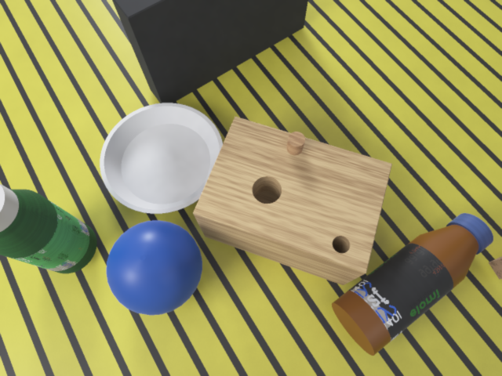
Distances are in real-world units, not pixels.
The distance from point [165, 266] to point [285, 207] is 0.087m.
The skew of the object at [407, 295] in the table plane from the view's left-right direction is 35°.
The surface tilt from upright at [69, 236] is 0°.
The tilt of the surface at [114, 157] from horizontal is 55°.
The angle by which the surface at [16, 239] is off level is 68°.
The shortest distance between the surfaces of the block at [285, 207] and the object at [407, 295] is 0.004m.
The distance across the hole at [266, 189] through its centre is 0.020m.
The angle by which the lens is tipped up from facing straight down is 22°.
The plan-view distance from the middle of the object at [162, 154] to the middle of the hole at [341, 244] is 0.162m.
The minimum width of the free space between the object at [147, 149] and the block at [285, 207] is 0.005m.
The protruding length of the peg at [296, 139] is 0.013m.
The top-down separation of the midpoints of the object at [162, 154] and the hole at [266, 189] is 0.101m.
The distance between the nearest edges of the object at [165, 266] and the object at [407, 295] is 0.097m.
